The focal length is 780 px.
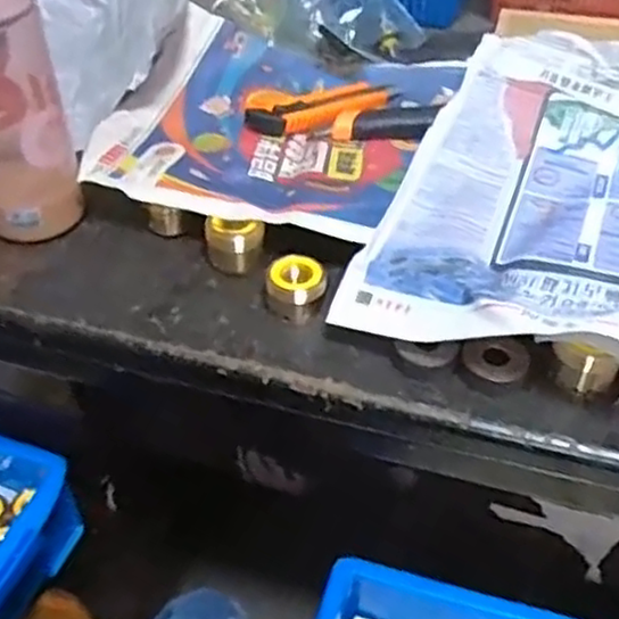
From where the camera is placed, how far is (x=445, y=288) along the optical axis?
486 mm

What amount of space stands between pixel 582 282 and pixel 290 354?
18.5 cm

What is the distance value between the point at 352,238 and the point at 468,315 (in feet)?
0.334

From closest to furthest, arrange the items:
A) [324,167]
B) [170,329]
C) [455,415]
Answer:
[455,415], [170,329], [324,167]

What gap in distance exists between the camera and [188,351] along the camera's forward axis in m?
0.500

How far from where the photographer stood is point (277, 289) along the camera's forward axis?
0.515m

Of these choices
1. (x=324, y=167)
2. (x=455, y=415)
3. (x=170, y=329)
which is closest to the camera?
(x=455, y=415)

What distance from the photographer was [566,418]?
46.0 centimetres

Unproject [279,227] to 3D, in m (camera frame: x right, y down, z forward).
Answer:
(-0.022, -0.058, 0.547)

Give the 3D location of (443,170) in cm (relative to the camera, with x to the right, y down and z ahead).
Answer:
(10.0, -10.4, 58.5)

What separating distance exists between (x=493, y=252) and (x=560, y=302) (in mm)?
70

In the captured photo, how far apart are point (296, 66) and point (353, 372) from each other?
382 millimetres

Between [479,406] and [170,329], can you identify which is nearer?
[479,406]

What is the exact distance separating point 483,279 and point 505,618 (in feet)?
0.916

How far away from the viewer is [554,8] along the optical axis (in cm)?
83.1

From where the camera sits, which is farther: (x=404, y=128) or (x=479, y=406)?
(x=404, y=128)

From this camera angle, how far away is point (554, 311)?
18.01 inches

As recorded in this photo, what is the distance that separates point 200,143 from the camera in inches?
24.70

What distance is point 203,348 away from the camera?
49.9 cm

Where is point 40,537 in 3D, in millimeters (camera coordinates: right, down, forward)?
(-233, 198, 663)

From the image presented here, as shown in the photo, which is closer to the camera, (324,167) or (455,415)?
(455,415)

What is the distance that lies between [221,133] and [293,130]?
60 millimetres

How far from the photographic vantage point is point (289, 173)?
0.608 metres
